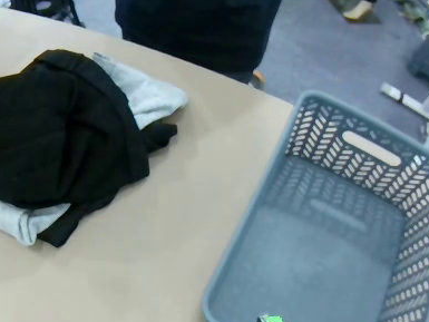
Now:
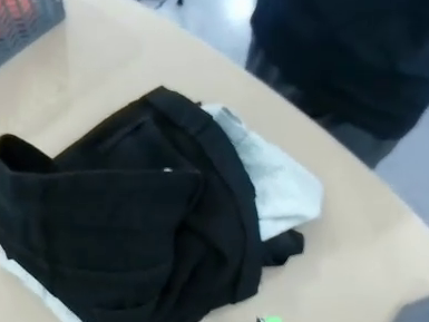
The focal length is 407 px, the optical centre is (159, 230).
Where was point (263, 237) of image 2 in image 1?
[140, 127]
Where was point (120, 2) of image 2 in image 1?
[18, 17]
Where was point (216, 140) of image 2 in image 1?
[88, 67]
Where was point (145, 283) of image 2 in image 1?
[45, 146]
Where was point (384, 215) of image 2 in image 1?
[246, 102]
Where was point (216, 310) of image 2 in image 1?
[121, 194]
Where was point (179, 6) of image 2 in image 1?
hidden
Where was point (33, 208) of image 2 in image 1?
out of view
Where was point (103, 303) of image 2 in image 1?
[19, 170]
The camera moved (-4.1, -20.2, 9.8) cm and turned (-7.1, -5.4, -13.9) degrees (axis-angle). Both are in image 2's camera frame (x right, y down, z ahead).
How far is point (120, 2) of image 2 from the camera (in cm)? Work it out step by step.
Match in image 1: (18, 17)
Lens distortion: too large to triangulate
Depth ≈ 55.2 cm
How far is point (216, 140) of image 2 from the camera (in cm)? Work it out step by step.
Match in image 1: (88, 67)
Lens distortion: too large to triangulate
Depth ≈ 38.0 cm
